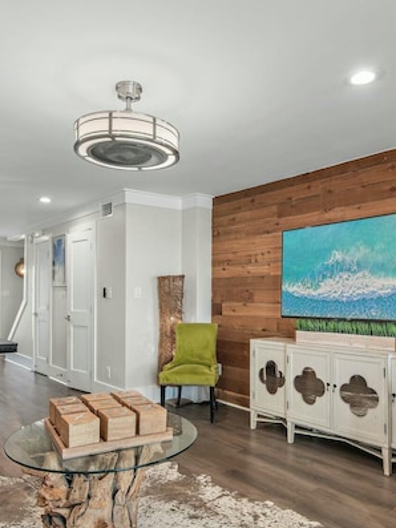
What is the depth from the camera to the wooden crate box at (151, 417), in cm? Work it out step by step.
Edge pixels: (131, 410), (166, 410)
True size parallel to the image plane: about 17.9 cm
Size in pixels = 166 - 131 = 35 px
Focal length: about 440 px
Distance from the camera = focal length * true size / size in pixels = 440 * 17.9 / 35 = 225.0 cm
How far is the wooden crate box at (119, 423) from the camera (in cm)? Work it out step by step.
Edge pixels: (98, 417), (136, 417)
True size parallel to the image plane: about 18.7 cm
Size in pixels = 136 - 98 = 38 px
Distance from the camera = focal length * true size / size in pixels = 440 * 18.7 / 38 = 216.5 cm
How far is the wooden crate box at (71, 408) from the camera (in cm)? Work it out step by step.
Edge pixels: (48, 418), (83, 403)
True size parallel to the image plane: about 20.2 cm
Size in pixels = sqrt((83 - 48)^2 + (418 - 403)^2) = 38 px
Distance from the camera = focal length * true size / size in pixels = 440 * 20.2 / 38 = 233.9 cm
